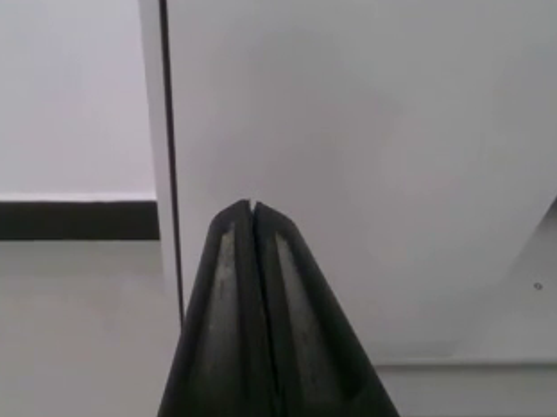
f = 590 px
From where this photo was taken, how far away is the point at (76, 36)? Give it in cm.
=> 48.3 cm
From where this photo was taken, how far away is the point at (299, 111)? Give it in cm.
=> 28.1 cm
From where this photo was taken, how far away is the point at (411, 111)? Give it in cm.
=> 28.8 cm
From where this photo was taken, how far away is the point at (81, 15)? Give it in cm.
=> 47.2 cm
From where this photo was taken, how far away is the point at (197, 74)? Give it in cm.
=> 25.8 cm
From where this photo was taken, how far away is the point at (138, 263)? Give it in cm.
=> 63.3 cm
